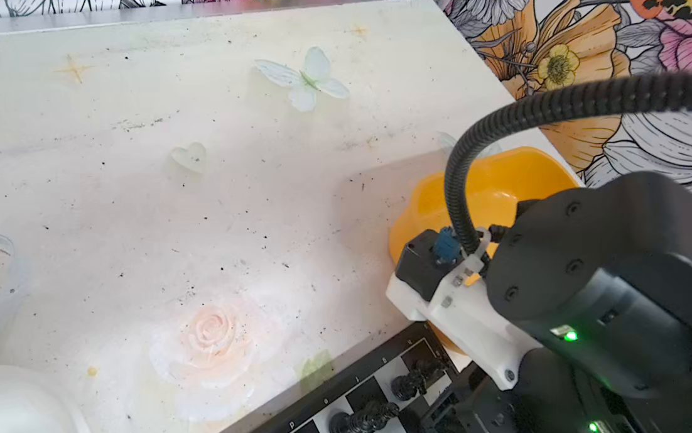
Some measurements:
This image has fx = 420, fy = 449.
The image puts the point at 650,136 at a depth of 661 mm.
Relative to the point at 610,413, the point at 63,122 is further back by 140 mm.
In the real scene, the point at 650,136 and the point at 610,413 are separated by 573 mm, point to point.
